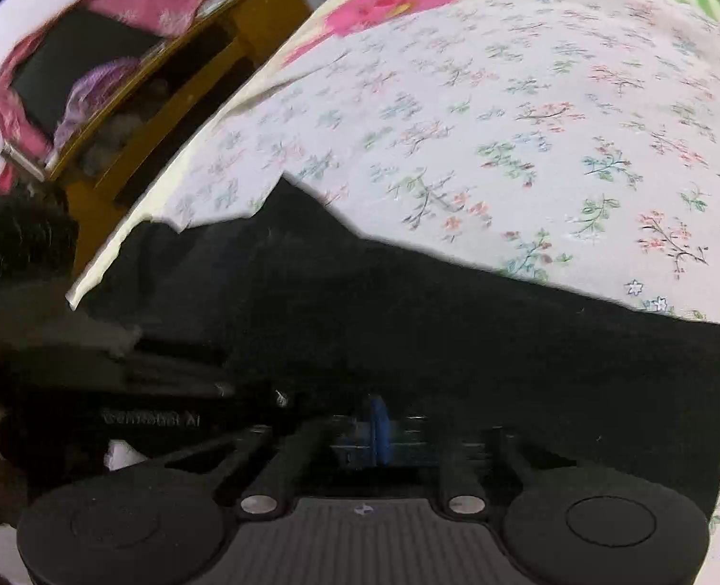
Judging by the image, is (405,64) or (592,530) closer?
(592,530)

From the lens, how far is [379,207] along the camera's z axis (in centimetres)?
26.6

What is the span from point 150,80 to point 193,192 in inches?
24.35

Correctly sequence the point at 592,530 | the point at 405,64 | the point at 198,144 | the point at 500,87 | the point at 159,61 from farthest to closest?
1. the point at 159,61
2. the point at 198,144
3. the point at 405,64
4. the point at 500,87
5. the point at 592,530

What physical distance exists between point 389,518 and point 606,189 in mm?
248

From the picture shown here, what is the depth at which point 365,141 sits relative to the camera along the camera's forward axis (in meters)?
0.321

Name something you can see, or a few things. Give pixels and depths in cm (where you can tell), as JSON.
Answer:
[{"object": "pants", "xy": [505, 352]}, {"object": "bed", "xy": [505, 99], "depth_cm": 27.5}]

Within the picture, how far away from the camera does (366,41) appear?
467 mm

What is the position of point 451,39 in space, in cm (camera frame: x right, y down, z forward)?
(11.7, -33.5, 36.5)

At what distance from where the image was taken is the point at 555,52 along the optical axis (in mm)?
283

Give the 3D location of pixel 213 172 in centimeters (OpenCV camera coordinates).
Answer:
(-19.9, -16.5, 43.3)

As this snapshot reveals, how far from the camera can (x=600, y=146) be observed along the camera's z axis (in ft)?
0.700

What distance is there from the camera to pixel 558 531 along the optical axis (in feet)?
0.133

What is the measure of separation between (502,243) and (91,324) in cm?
24.4

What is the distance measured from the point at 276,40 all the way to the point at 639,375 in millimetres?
1282

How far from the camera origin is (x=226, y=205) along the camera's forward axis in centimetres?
37.8

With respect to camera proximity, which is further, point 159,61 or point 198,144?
point 159,61

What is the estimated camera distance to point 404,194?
26.2 centimetres
